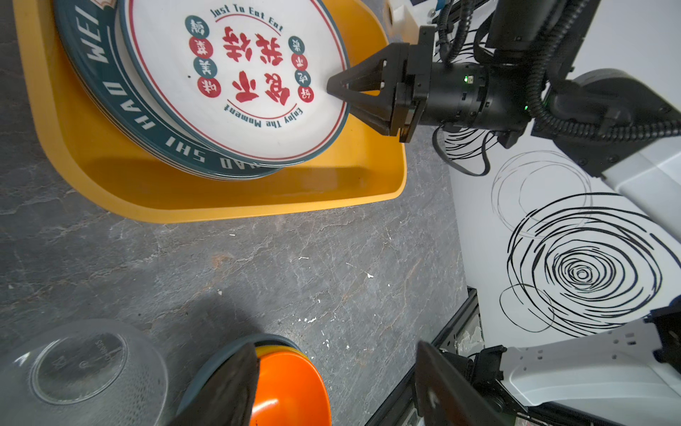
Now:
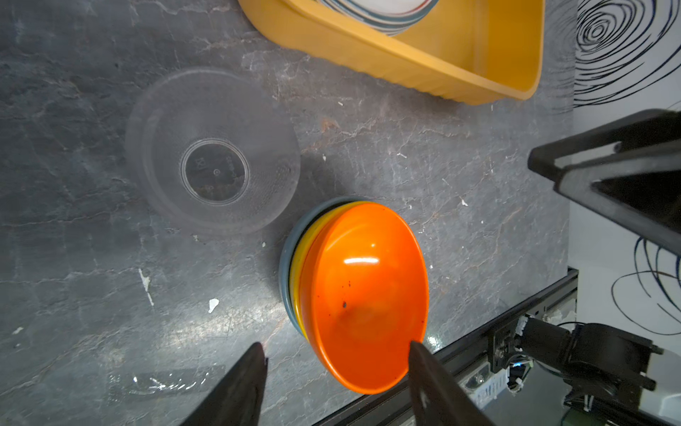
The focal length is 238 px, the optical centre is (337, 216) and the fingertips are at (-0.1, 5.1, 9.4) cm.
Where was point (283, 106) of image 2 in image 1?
[166, 260]
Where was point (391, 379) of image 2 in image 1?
out of view
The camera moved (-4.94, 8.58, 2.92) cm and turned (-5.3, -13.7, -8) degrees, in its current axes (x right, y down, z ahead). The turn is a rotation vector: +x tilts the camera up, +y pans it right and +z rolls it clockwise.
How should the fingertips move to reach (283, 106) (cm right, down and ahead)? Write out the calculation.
In image 1: (166, 260)
Lens distortion: small, but non-square pixels can throw off triangulation
Depth ≈ 20.4 cm
Right of the camera ≈ -4.6 cm
Down from the camera ≈ -8.8 cm
From the fingertips = (right, down, depth) - fingertips = (-4.6, -8.8, 20.4) - (-0.1, 5.1, 9.4) = (-4.5, -13.9, 11.0) cm
Between the fingers? no
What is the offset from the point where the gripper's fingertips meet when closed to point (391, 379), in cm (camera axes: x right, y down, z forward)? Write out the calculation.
In image 1: out of view, so can't triangulate
Depth ≈ 15.9 cm
Right of the camera ≈ 3.6 cm
Down from the camera ≈ 10.1 cm
From the fingertips = (right, down, depth) - fingertips = (3.6, 10.1, 15.9) - (-0.1, 5.1, 9.4) = (3.7, 5.0, 6.5) cm
Between the fingers? no
